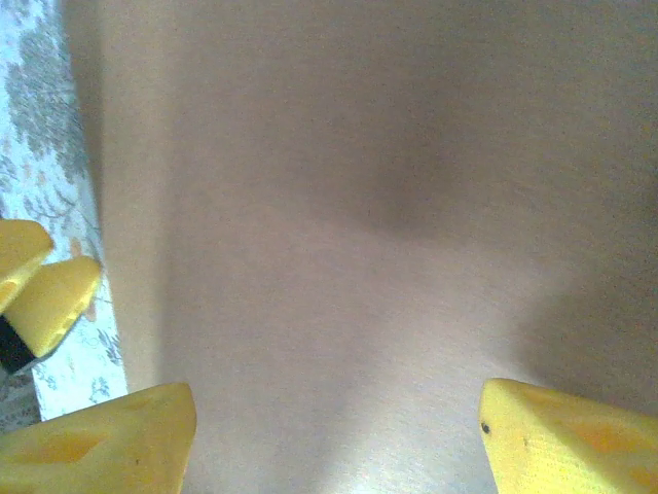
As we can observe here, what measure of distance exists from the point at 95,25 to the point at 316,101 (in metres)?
0.157

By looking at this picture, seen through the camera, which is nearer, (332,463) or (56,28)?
(332,463)

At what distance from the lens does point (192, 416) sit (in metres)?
0.094

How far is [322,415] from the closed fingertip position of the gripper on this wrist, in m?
0.064

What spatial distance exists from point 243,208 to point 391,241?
0.067m

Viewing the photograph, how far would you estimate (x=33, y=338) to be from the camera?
23.3 cm

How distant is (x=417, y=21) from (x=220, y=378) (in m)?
0.169

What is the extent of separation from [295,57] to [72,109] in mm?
186

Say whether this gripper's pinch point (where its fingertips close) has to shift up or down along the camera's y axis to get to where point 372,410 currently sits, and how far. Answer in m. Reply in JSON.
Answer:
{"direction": "down", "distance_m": 0.020}

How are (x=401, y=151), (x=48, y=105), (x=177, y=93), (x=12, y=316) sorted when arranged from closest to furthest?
(x=401, y=151), (x=177, y=93), (x=12, y=316), (x=48, y=105)

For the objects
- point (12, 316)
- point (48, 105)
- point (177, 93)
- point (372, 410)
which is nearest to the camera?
point (372, 410)

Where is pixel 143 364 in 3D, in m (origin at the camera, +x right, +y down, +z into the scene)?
(-0.116, 0.073, 0.245)

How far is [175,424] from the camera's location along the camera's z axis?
0.084m

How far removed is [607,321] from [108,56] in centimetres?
23.7

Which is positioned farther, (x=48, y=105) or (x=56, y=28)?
(x=48, y=105)

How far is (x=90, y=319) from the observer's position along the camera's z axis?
286 mm

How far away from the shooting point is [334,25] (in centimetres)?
11.7

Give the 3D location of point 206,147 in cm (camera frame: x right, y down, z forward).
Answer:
(-5.2, -4.1, 16.6)

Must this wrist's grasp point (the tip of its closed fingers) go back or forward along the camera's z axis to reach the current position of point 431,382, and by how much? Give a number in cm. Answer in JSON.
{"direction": "forward", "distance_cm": 2.7}

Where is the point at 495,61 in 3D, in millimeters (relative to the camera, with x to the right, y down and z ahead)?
(38, -43, 93)

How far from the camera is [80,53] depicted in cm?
22.0

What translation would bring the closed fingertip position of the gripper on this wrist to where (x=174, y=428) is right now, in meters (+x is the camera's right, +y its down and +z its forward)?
(-0.034, 0.003, -0.010)

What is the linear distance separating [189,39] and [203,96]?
0.023 metres

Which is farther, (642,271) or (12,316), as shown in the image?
(12,316)

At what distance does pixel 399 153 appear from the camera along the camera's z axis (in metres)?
0.112

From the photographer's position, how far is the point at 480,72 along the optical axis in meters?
0.095

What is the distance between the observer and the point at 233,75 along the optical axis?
0.148 meters
